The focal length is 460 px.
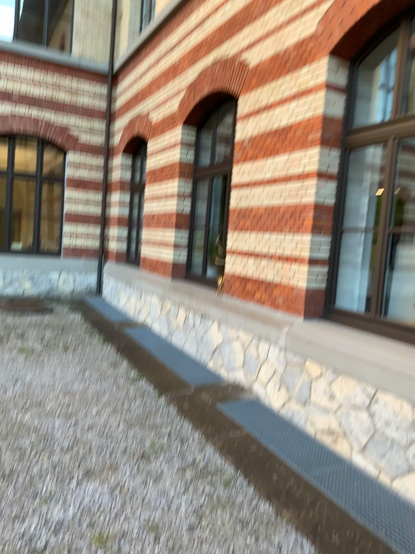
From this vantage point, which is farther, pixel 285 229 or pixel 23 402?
pixel 285 229

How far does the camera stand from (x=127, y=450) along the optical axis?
3.28 metres

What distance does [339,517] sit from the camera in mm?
2645

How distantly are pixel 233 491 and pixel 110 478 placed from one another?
78cm

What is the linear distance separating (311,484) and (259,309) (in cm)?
208

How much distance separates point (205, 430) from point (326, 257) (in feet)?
6.09

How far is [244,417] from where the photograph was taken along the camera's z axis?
3893mm

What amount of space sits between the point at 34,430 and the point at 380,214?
3220 millimetres

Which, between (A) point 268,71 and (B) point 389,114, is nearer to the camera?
(B) point 389,114

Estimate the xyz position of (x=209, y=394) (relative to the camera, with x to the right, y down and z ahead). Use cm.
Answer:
(3, 118, 439)

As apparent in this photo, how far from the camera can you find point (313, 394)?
392 centimetres

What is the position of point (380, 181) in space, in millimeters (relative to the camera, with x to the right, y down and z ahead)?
(1440, -738, 3789)

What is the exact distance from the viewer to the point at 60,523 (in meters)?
2.44

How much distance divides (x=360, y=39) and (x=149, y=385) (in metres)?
3.72

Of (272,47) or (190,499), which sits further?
(272,47)

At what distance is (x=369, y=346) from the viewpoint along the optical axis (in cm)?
339

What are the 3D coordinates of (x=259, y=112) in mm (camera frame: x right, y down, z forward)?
(568, -1704, 4926)

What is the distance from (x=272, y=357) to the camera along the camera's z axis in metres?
4.49

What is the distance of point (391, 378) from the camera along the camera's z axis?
3178 millimetres

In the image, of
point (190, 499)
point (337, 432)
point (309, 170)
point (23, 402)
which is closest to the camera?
point (190, 499)

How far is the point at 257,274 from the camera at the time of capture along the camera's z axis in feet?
16.0

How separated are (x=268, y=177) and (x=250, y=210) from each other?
418 millimetres

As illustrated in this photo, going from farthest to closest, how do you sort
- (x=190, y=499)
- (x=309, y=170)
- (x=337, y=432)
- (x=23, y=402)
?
(x=309, y=170) > (x=23, y=402) > (x=337, y=432) > (x=190, y=499)
